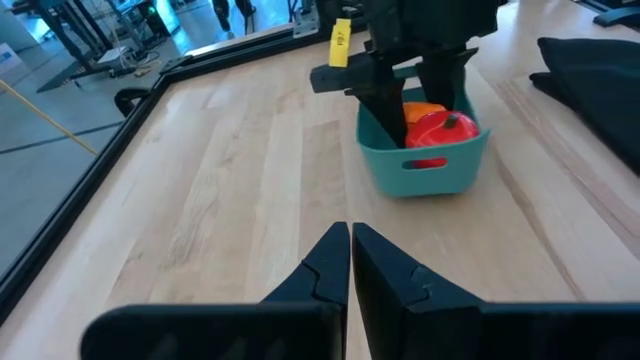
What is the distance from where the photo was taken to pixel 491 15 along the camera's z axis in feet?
0.715

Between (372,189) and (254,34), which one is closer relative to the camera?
(372,189)

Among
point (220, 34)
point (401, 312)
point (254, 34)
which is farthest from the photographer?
point (220, 34)

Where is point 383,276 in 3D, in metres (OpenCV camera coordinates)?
(0.013, 0.020, 0.070)

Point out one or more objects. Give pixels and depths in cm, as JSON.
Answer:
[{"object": "teal tupperware", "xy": [423, 164], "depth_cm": 24.9}]

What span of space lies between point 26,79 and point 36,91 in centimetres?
56.3

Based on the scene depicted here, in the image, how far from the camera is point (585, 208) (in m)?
0.239

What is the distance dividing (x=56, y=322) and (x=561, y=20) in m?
0.682

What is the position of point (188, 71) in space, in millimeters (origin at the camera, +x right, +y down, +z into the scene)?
(-266, -222, 639)

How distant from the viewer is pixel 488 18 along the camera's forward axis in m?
0.218

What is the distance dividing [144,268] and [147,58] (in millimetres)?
3762

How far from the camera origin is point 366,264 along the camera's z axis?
8.5cm

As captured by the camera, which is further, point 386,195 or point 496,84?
point 496,84

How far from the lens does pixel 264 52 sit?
2.015 feet

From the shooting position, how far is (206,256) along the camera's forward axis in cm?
30.3

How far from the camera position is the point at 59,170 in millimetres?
2167

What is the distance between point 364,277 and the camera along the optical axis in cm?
8.8

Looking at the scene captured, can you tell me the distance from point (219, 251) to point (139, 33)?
407.3cm
